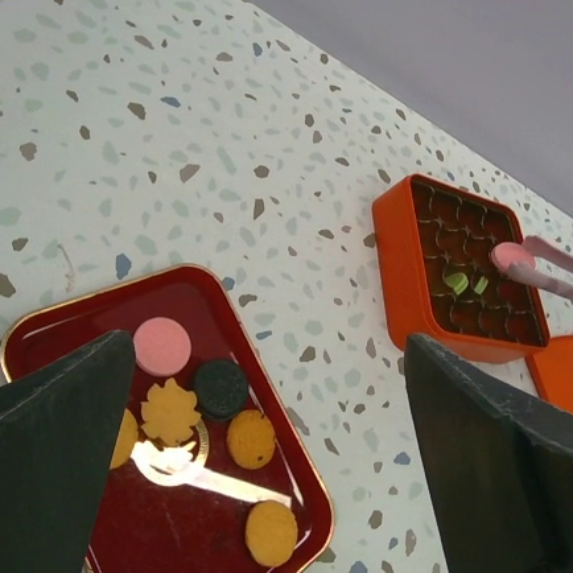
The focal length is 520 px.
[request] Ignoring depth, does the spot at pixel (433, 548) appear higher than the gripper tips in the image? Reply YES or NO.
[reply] NO.
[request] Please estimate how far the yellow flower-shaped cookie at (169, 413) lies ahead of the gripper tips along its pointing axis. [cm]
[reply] The forward distance from the fingertips along the gripper's pointing direction to the yellow flower-shaped cookie at (169, 413) is 7.9 centimetres.
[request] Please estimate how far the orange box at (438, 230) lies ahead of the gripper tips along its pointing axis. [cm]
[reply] The forward distance from the fingertips along the gripper's pointing direction to the orange box at (438, 230) is 31.4 centimetres.
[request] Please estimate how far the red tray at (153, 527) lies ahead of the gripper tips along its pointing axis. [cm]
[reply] The forward distance from the fingertips along the gripper's pointing direction to the red tray at (153, 527) is 1.3 centimetres.
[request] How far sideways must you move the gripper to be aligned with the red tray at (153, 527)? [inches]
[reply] Relative to the jaws, the side-to-side position of the red tray at (153, 527) is 3.4 inches left.
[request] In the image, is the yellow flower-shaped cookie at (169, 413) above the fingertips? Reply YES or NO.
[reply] NO.
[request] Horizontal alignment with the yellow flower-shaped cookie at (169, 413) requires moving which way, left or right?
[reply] For alignment with the yellow flower-shaped cookie at (169, 413), the direction of travel is left.
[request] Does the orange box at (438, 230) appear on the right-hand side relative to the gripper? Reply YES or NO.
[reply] YES.
